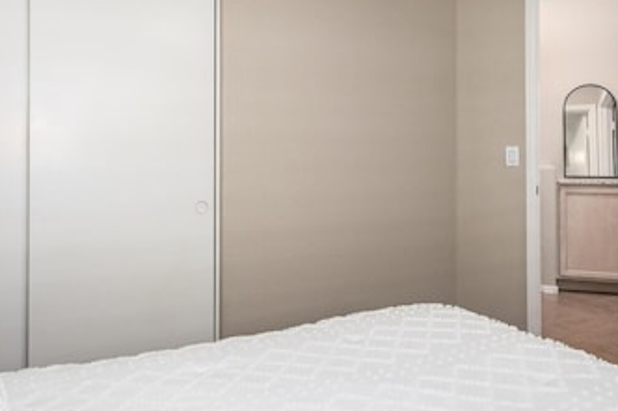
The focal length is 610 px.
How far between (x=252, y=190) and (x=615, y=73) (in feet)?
12.5

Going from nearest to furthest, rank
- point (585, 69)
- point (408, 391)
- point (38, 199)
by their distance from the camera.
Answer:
point (408, 391) → point (38, 199) → point (585, 69)

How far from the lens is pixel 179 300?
111 inches

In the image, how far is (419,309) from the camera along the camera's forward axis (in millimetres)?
2161

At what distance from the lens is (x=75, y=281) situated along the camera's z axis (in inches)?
102

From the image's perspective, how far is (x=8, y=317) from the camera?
2.51 m

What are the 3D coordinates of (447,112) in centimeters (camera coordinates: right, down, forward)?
(80, -54, 347)

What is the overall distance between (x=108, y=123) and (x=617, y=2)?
454 cm

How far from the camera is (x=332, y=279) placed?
3.19m

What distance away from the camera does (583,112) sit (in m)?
5.23

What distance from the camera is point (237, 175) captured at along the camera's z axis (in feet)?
9.53

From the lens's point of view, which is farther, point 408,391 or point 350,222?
point 350,222

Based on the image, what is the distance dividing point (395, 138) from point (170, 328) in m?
1.52

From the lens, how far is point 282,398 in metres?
1.42

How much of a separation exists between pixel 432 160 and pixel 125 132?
1.71 metres

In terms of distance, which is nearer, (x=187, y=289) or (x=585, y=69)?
(x=187, y=289)

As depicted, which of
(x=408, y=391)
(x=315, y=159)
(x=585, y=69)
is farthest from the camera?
(x=585, y=69)

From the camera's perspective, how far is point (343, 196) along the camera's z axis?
126 inches

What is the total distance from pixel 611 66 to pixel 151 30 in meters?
4.18

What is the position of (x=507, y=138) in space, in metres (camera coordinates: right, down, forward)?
(1.12, -0.38, 3.40)

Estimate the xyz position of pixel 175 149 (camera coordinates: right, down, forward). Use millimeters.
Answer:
(-604, -260, 2758)

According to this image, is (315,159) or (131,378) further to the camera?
(315,159)

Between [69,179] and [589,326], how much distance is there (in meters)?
3.44
